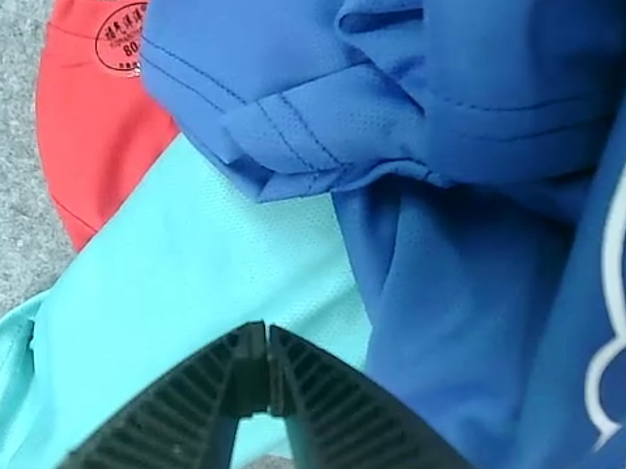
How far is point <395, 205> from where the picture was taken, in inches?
6.3 inches
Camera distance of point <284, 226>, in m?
0.183 meters
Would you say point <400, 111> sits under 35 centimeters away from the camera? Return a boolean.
true
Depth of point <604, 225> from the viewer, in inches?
4.5 inches
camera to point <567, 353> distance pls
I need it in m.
0.121 meters
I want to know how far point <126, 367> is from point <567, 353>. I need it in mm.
145 millimeters
